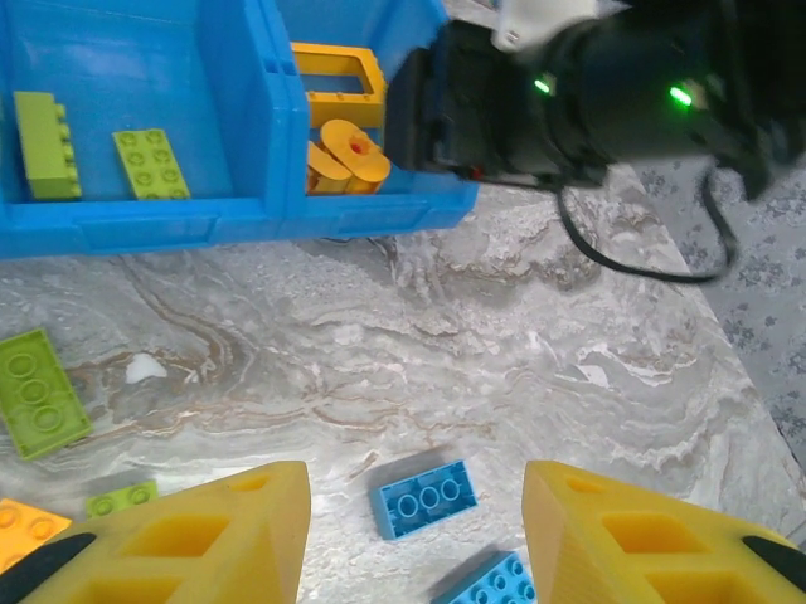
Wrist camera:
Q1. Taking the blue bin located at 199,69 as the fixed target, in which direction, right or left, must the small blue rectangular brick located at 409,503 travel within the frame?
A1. left

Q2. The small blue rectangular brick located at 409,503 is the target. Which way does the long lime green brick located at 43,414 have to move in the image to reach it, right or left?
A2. right

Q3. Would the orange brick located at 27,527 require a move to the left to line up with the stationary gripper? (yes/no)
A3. no

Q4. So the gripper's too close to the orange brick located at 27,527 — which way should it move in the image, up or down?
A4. up

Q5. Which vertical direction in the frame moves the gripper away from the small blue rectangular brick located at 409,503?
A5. up

